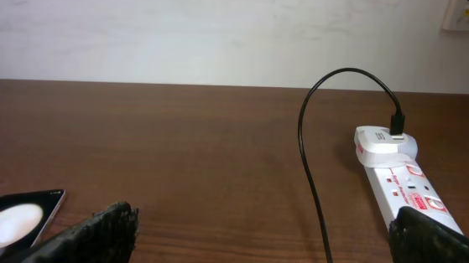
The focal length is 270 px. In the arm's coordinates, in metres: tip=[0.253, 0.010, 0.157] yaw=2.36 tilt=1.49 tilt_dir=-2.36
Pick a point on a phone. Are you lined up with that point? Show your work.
Phone: at (28, 209)
Where the gripper would land if lowered straight down: below the image
Error right in the image ≈ -0.260 m
Error up in the image ≈ 0.143 m
Image right, in the arm's axes = (cos(yaw), sin(yaw)) = (cos(2.36), sin(2.36)) = (-0.710, 0.704)
Image up, in the arm's axes = (-sin(yaw), cos(yaw)) = (-0.704, -0.710)
Move = error right × image right + error up × image up = -0.260 × (-0.710, 0.704) + 0.143 × (-0.704, -0.710) = (0.084, -0.285) m
Goal = tip + move = (0.253, 0.010) + (0.084, -0.285) = (0.337, -0.275) m
Distance to move = √(0.084² + (-0.285)²) = 0.297 m
Lined up (within 0.02 m)? 0.297 ≥ 0.02, so no
